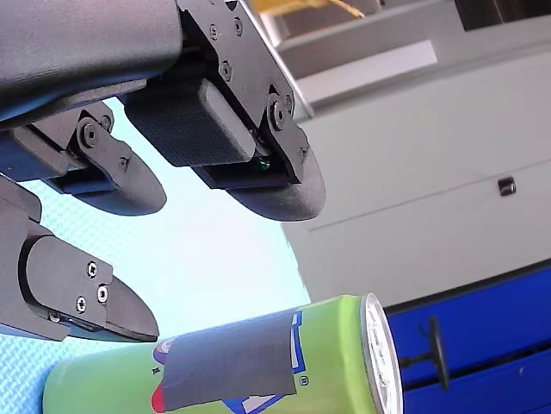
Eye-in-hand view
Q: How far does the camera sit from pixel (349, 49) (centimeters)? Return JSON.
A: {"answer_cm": 237.3}
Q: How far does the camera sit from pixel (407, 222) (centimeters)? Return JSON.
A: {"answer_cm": 241.5}
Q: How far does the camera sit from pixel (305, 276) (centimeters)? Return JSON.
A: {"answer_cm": 261.7}
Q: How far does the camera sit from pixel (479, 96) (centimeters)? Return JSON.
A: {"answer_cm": 217.4}
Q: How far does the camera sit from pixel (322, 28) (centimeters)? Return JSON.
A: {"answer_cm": 237.0}
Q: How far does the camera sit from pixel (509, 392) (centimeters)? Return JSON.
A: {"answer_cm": 253.7}
